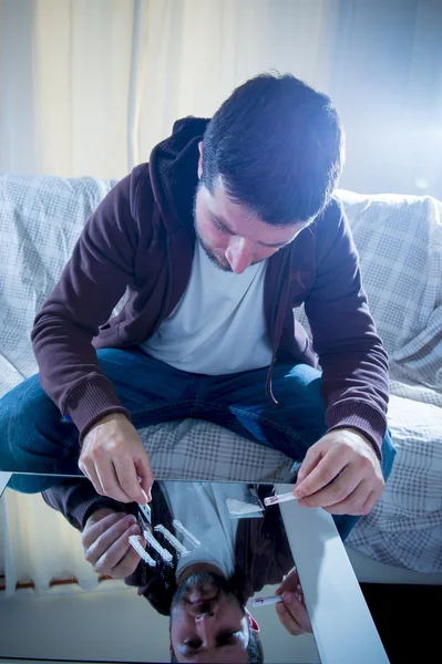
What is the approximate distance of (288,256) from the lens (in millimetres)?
1120

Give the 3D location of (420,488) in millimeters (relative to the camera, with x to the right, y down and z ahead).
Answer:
(405, 318, 1159)

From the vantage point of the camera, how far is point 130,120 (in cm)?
195

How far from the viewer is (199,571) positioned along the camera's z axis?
28.7 inches

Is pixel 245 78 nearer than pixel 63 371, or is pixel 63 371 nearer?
pixel 63 371

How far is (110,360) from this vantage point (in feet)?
3.84

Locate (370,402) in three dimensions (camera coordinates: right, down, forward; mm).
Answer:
(245, 115, 935)

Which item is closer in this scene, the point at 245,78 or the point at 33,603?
the point at 33,603

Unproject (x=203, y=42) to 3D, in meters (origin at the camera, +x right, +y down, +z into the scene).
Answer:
(-0.06, -0.98, 1.92)

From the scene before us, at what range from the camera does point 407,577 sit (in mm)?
1202

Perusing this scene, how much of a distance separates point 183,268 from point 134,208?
144 mm

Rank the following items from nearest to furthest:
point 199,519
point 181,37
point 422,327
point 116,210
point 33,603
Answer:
point 33,603
point 199,519
point 116,210
point 422,327
point 181,37

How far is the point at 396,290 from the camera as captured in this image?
158 centimetres

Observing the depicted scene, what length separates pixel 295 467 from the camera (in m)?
1.08

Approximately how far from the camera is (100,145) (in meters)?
1.99

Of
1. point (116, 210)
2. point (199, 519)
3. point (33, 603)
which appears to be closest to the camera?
point (33, 603)

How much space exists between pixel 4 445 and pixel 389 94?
1758mm

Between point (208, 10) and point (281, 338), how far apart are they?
1.28 metres

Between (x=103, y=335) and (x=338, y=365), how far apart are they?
521 millimetres

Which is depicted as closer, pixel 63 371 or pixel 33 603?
pixel 33 603

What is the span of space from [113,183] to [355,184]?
94 centimetres

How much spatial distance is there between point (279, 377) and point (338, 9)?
1412 mm

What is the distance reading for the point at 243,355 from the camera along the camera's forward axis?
1215 millimetres
